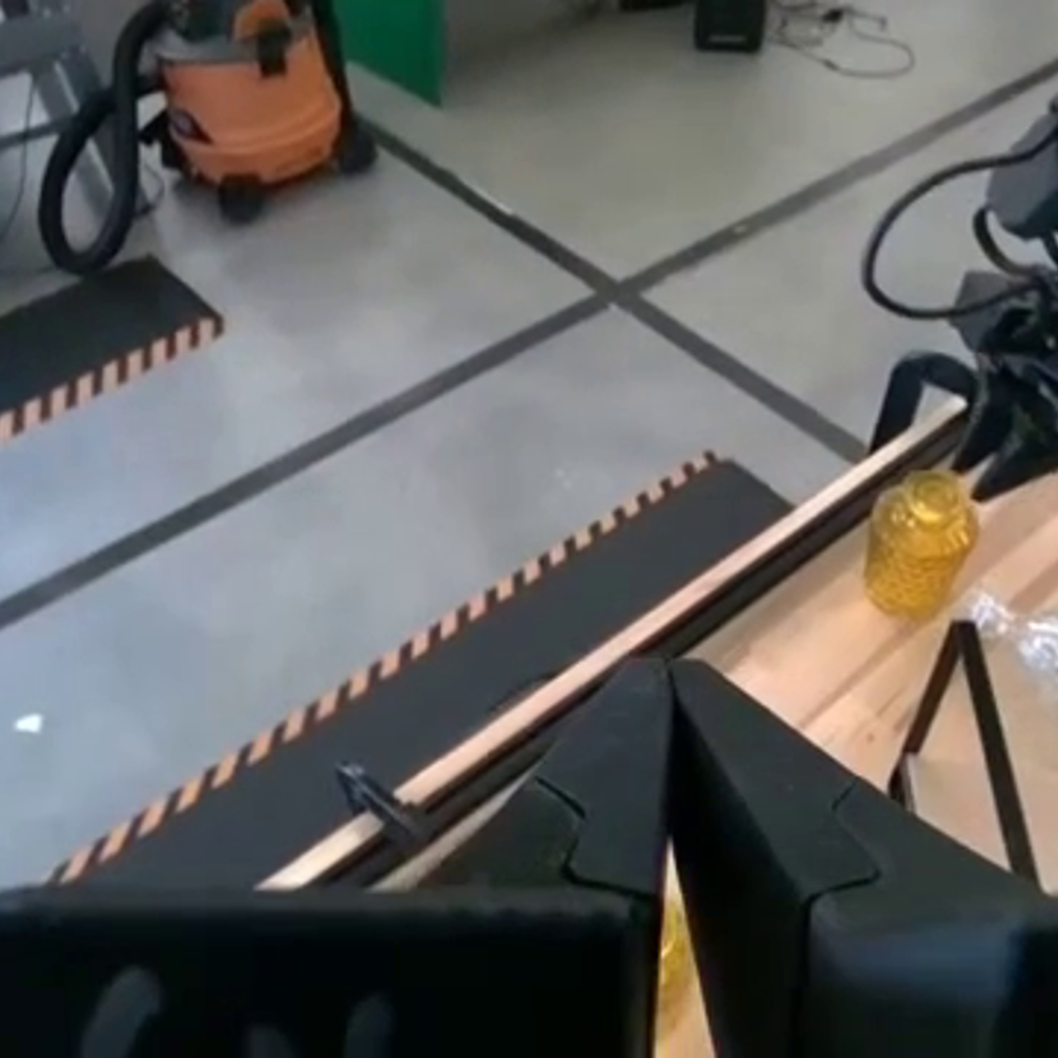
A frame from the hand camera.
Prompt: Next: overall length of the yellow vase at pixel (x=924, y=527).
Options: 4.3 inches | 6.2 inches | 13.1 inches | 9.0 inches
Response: 4.3 inches

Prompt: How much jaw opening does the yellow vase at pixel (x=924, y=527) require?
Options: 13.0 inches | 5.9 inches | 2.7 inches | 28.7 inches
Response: 2.7 inches

